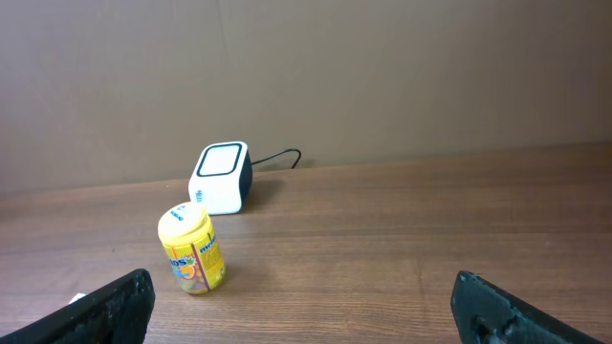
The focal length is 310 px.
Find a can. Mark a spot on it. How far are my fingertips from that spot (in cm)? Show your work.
Where the fingertips would meet: pixel (302, 285), depth ≈ 9.5 cm
Can: pixel (185, 230), depth ≈ 32.6 cm
Ahead = object depth - fingertip depth = 32.6 - 9.5 = 23.1 cm
Right of the fingertips ≈ -12.3 cm
Down from the fingertips ≈ 2.8 cm
Straight-line distance = √(ahead² + right² + down²) = √(23.1² + (-12.3)² + 2.8²) = 26.3 cm
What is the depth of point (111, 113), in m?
0.664
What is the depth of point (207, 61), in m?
0.589
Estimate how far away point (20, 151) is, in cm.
73.7
